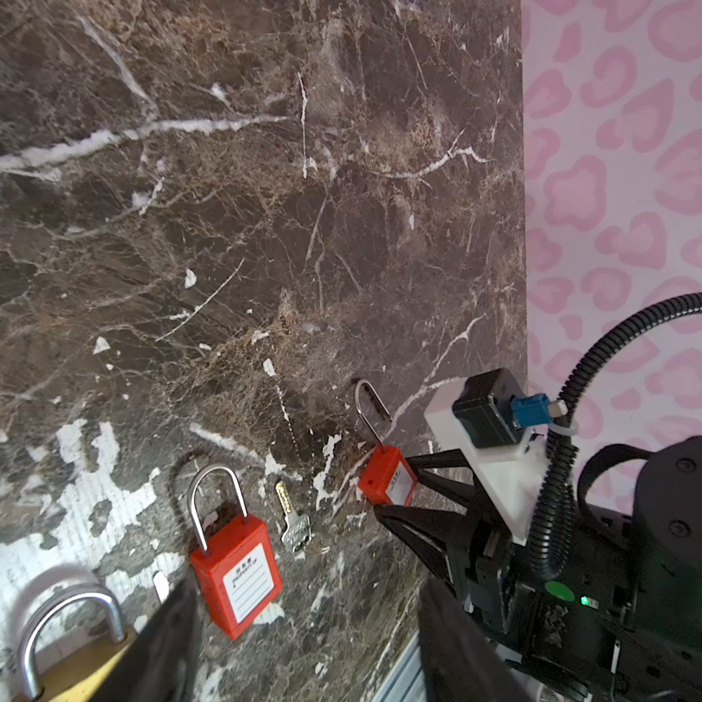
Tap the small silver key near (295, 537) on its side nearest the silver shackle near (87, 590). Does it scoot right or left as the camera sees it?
Right.
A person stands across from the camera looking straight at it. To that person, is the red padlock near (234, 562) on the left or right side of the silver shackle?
Left.
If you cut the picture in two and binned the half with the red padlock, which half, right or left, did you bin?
Left.
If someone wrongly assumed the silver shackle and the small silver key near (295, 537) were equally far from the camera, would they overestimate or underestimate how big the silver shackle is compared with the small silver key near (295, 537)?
Overestimate.
